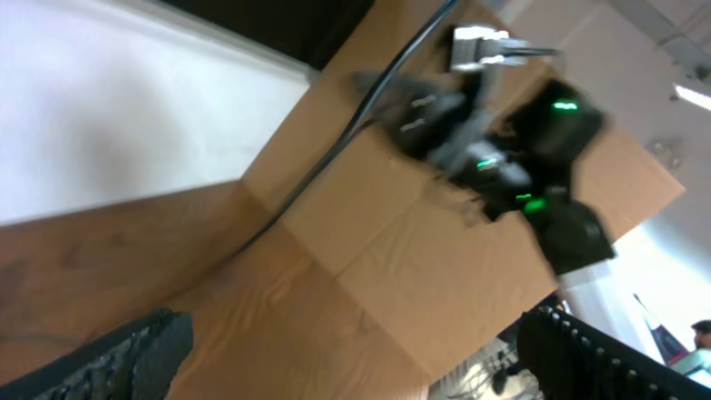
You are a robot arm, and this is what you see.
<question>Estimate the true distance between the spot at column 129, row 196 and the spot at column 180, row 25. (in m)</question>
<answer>approximately 0.370 m</answer>
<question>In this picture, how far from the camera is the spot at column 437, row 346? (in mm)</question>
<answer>approximately 1003 mm</answer>
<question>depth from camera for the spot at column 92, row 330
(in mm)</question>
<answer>approximately 507 mm</answer>
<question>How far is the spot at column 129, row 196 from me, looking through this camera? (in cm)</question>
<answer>approximately 71.8 cm</answer>
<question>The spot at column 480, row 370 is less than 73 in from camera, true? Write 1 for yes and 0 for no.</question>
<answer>0</answer>
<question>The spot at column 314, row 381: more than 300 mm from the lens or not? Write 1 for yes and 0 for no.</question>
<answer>1</answer>
